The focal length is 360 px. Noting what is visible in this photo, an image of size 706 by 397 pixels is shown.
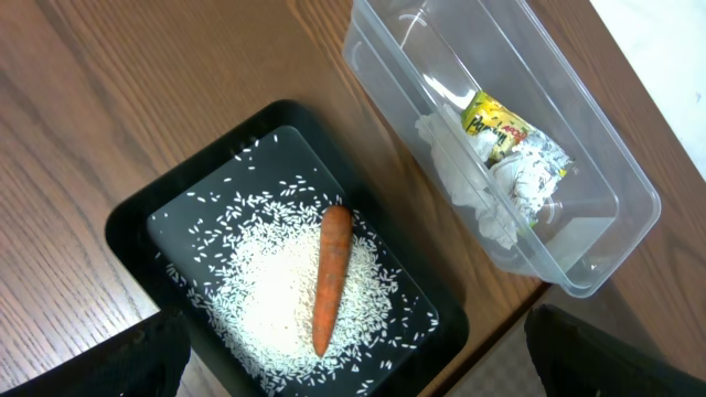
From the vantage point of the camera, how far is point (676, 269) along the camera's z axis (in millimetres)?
440

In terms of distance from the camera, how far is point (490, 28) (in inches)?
13.34

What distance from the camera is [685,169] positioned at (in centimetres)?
46.4

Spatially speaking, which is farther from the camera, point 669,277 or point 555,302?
point 669,277

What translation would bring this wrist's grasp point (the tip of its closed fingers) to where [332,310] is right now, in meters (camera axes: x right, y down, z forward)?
(-0.019, 0.063, 0.216)

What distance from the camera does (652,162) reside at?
452mm

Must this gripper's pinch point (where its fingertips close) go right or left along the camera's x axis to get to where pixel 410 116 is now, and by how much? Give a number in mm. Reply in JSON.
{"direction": "right", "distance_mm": 51}

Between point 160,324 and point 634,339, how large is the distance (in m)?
0.513

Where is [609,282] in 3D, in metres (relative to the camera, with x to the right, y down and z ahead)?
(0.294, 0.097, 0.410)

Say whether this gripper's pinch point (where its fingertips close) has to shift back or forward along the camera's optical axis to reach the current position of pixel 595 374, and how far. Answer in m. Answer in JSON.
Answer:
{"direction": "back", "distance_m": 0.027}

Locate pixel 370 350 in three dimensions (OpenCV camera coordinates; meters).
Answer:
(0.014, 0.140, 0.333)

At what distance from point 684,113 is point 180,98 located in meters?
0.591

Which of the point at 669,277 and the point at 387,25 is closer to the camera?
the point at 387,25

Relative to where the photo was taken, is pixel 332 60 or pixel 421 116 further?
pixel 332 60

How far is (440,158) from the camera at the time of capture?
12.78 inches

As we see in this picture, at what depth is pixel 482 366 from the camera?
36.0cm

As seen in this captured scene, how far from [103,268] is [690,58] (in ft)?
2.140

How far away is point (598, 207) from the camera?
35.8 cm

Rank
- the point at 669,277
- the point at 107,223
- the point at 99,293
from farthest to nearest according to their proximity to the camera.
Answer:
the point at 669,277 → the point at 99,293 → the point at 107,223

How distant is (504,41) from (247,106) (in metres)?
0.250

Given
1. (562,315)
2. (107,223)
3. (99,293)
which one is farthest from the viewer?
(99,293)

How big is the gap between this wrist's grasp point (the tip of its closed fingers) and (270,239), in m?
0.238

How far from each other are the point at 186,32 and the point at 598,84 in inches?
18.71

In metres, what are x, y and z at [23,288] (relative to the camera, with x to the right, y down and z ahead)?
(-0.259, 0.070, 0.277)

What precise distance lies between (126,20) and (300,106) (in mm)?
174

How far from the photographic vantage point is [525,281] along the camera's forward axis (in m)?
0.385

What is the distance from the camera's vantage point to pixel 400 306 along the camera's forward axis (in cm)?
34.4
